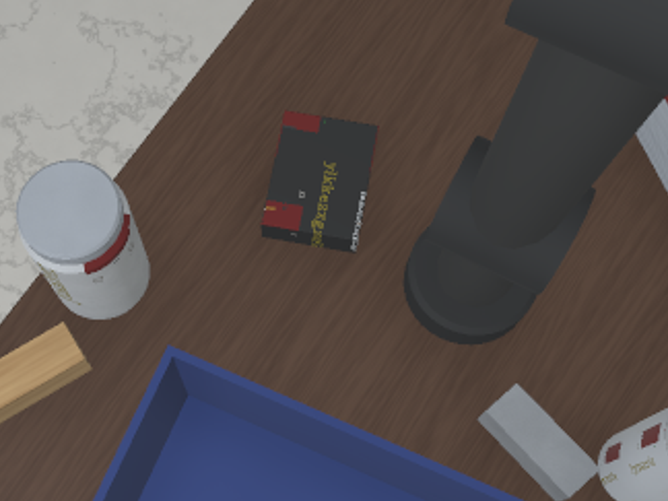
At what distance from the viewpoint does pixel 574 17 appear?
336mm

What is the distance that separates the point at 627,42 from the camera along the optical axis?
33.4 cm

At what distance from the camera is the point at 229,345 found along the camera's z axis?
732mm

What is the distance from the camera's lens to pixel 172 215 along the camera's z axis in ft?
2.50

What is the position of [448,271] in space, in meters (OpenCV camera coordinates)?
(0.073, 0.014, 0.690)

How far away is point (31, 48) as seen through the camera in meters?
1.77

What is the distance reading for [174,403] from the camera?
0.67 meters

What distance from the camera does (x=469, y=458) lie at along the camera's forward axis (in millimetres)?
716

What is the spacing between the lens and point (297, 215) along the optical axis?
0.74 metres
